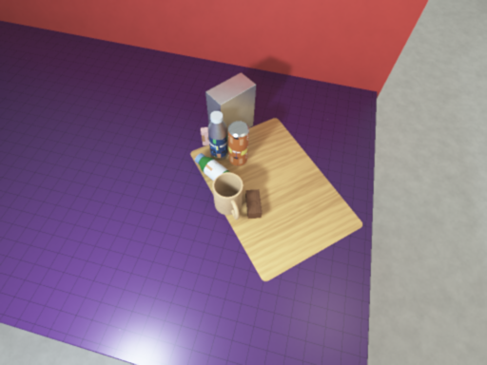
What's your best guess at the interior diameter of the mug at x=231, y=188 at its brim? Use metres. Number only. 0.065
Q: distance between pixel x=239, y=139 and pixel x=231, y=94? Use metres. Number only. 0.124
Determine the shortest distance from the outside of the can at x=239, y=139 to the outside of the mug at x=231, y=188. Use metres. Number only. 0.080
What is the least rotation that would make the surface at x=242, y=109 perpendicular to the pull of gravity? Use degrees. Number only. 90
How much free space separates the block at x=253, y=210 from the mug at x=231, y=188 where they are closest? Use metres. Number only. 0.011
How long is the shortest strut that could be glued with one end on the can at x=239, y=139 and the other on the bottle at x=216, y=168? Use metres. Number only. 0.034
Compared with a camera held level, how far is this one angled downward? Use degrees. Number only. 58
